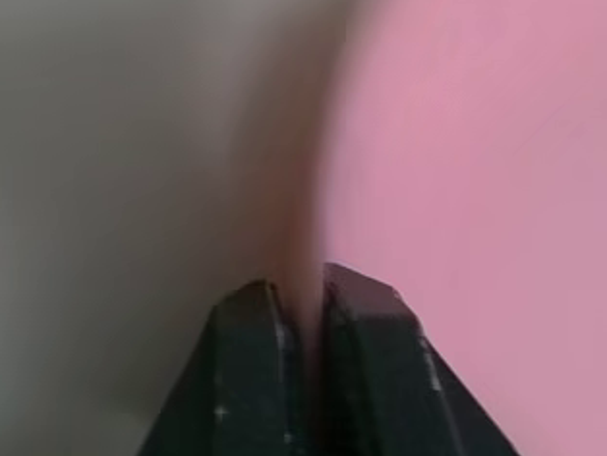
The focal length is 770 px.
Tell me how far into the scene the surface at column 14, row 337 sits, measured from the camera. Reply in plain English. Around 85 mm.
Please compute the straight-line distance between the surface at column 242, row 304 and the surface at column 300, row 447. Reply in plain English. 20 mm
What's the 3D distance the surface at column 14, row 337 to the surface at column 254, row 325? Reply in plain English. Somewhere around 30 mm.
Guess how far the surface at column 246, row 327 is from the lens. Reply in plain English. Somewhere near 77 mm.
